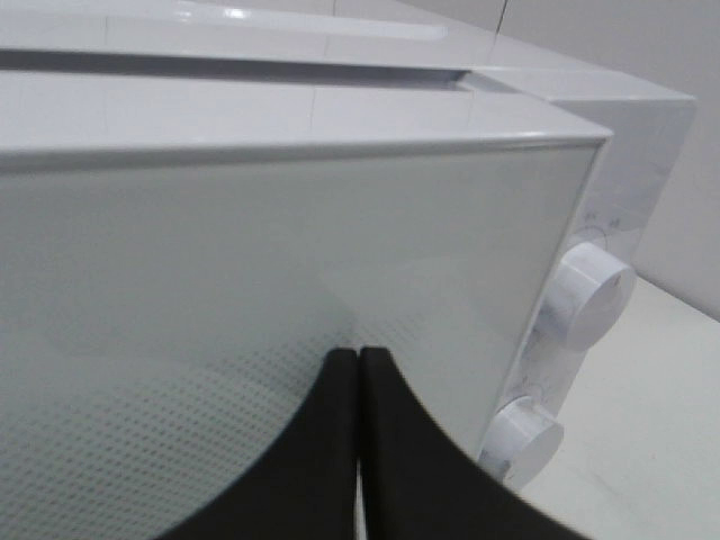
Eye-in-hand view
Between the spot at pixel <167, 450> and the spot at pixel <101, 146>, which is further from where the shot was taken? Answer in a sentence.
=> Of the pair the spot at pixel <101, 146> and the spot at pixel <167, 450>, the one farther out is the spot at pixel <167, 450>.
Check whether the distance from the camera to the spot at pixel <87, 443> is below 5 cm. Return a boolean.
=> false
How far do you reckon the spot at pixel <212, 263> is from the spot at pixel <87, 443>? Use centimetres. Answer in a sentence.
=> The vector from the spot at pixel <212, 263> to the spot at pixel <87, 443> has a length of 3.9 cm.
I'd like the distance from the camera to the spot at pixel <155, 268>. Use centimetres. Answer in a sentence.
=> The camera sees the spot at pixel <155, 268> at a depth of 8.9 cm.
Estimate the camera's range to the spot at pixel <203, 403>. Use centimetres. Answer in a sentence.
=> The z-distance from the camera to the spot at pixel <203, 403> is 10.8 cm.
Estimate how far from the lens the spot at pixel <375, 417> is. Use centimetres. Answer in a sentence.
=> The spot at pixel <375, 417> lies at roughly 8.8 cm from the camera.
